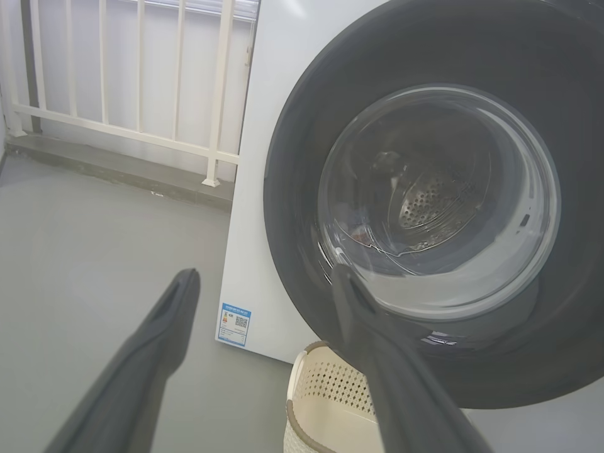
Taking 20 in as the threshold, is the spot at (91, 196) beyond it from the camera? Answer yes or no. yes
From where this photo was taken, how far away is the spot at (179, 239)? 1022 mm, roughly.
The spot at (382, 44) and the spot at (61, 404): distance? roughly 753 mm
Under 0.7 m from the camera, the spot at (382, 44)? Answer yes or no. yes
